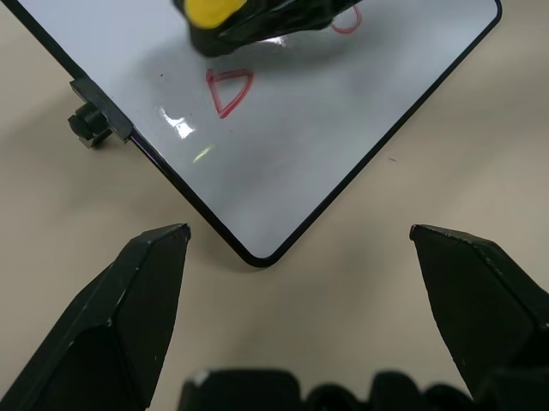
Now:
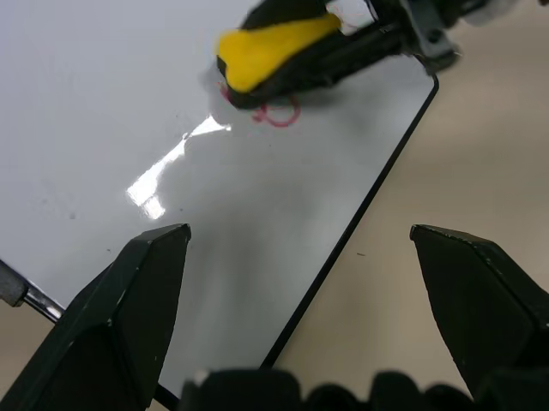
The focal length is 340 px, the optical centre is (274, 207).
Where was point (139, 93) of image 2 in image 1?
out of view
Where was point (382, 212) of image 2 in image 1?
[418, 129]
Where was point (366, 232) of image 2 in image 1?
[401, 143]
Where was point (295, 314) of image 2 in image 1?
[330, 198]
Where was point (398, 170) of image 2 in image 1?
[441, 94]
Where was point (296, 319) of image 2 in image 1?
[330, 202]
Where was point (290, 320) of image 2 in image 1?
[325, 202]
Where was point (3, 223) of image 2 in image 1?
[113, 78]
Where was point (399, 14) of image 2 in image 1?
out of view
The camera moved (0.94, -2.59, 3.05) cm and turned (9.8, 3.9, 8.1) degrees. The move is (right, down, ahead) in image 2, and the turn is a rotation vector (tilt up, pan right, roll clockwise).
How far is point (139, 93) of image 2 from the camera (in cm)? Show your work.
In image 1: out of view, so can't triangulate
Depth: about 15.9 cm
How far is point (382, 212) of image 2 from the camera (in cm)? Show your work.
In image 1: (418, 129)
Lens distortion: small
With the camera's turn undone = (418, 129) rotated by (-9.8, -3.9, -8.1) degrees = (380, 173)
Parallax in y = 173 - 212 = -39 px
Pixels from centre = 173 - 207 = -34 px
Depth = (focal length * move down - pixels from centre * move ahead) / parallax = (340 * (-2.59) - (-34) * 3.05) / (-39) = (-880.6 - (-103.7)) / (-39) = -776.9 / (-39) = 19.9 cm
